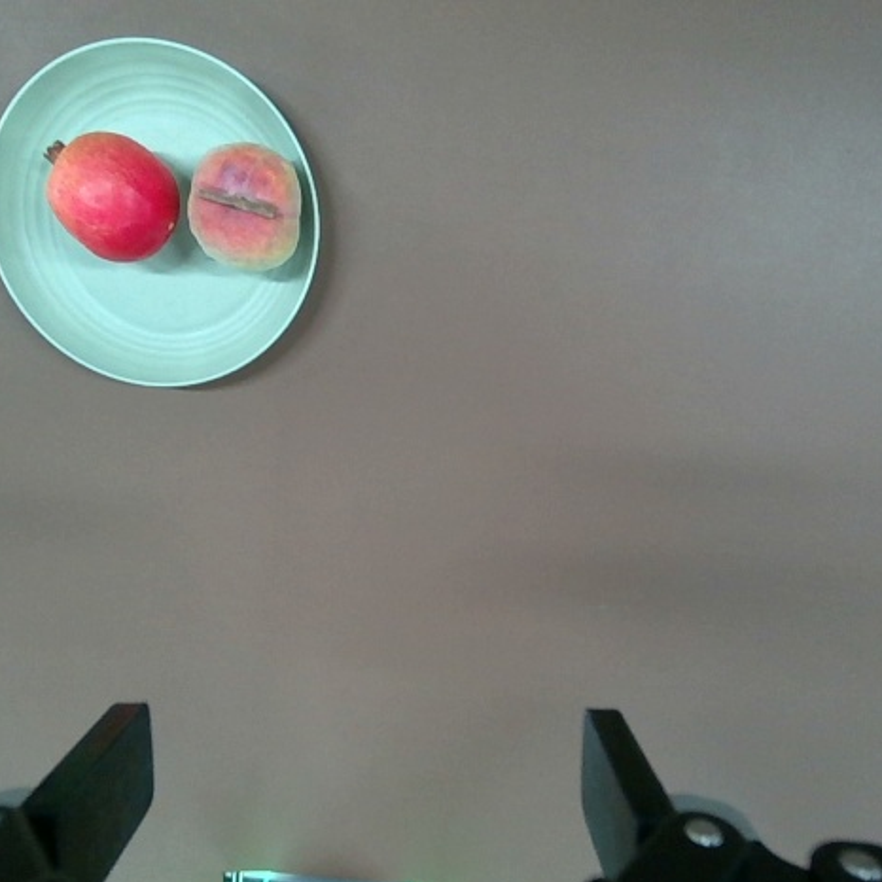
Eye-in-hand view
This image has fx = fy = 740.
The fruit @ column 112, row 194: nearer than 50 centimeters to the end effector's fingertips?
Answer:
yes
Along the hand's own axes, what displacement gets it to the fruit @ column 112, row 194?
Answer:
177 millimeters left; 187 millimeters up; 308 millimeters forward
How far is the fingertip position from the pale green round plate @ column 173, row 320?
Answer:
437 millimeters
